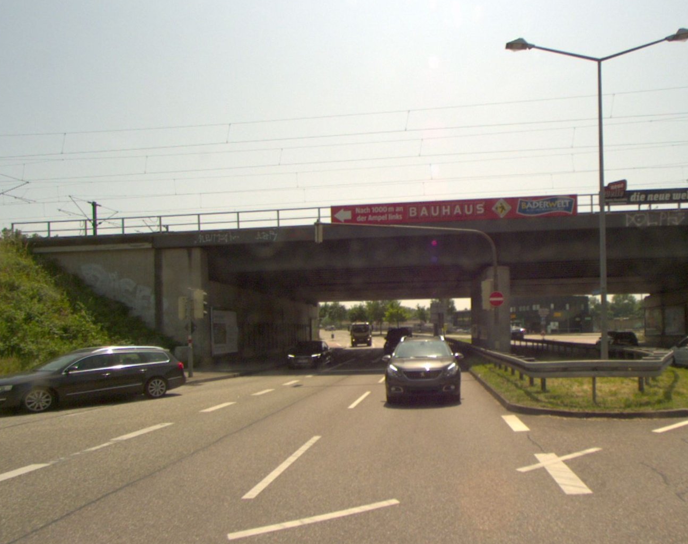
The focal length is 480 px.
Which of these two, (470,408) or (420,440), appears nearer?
(420,440)

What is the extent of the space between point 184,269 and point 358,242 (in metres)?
9.12

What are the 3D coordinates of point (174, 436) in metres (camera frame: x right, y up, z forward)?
(-2.90, -2.93, 8.88)

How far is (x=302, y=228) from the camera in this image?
25791 mm

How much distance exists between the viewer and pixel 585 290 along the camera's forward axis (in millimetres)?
39989

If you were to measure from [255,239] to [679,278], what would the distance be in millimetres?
28035

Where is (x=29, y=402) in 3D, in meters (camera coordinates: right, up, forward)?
(-7.02, -3.08, 12.36)

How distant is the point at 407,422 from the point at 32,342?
18646 millimetres

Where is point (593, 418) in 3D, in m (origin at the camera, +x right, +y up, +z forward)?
(4.20, -2.42, 7.26)

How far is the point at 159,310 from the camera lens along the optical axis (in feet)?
94.2

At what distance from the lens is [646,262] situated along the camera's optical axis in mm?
23195

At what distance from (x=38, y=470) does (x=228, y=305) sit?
2350 centimetres

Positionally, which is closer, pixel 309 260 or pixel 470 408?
pixel 470 408

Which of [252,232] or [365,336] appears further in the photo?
[365,336]

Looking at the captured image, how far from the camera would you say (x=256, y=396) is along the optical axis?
14.5m

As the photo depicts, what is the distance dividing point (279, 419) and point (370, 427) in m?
2.37

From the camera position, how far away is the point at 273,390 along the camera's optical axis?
16.1m

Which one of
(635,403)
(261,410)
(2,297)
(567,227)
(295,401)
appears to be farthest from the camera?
(2,297)

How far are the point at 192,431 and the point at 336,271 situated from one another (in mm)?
19118

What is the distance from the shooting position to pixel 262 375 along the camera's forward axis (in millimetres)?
22624

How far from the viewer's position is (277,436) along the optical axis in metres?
8.31

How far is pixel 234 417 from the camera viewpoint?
1086 centimetres

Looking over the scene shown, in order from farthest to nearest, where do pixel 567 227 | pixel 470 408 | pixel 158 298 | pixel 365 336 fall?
1. pixel 365 336
2. pixel 158 298
3. pixel 567 227
4. pixel 470 408
